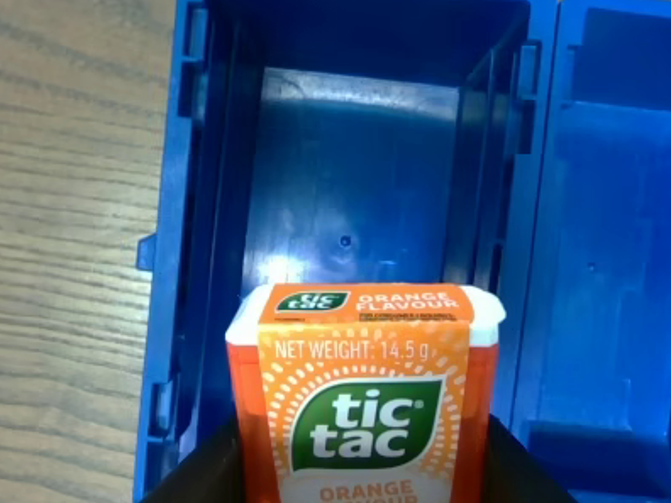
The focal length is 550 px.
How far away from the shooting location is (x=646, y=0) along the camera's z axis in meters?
0.14

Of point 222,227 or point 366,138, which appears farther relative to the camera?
point 366,138

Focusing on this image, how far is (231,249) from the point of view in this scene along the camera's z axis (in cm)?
20.3

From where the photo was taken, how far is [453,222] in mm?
210

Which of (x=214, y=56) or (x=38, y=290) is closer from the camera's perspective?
(x=214, y=56)

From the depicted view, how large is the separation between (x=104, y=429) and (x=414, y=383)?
8.02 inches

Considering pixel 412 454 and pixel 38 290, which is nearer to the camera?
pixel 412 454

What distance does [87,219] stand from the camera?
0.23m

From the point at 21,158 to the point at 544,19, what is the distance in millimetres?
209

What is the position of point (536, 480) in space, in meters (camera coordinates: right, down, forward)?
(0.024, 0.027, 0.065)

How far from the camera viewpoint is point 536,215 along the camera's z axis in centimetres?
14.2

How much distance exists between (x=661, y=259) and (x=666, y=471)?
0.08 metres

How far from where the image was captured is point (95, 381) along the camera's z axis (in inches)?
9.21

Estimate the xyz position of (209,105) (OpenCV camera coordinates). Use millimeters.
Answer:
(-36, -42, 160)

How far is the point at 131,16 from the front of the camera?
22.9 cm

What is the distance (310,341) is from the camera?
0.232 feet

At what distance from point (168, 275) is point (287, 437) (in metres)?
0.09

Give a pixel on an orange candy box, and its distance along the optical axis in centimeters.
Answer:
(365, 420), 7.3 centimeters
